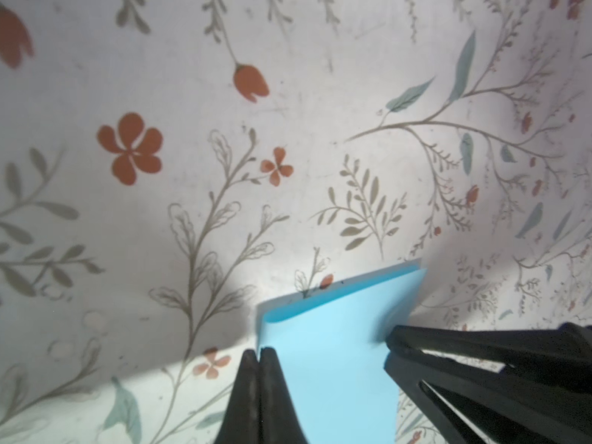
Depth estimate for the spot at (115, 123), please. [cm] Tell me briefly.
The spot at (115, 123) lies at roughly 6.0 cm from the camera.
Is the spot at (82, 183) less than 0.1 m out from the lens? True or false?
true
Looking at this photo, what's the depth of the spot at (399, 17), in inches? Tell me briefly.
From the lens, the spot at (399, 17) is about 3.9 in away.
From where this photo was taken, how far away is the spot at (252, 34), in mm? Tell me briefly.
The distance between the lens and the spot at (252, 34) is 73 mm.
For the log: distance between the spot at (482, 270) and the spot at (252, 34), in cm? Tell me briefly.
Measured in 3D, the distance from the spot at (482, 270) to the spot at (252, 34) is 20.4 cm.
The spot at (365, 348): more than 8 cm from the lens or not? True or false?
true
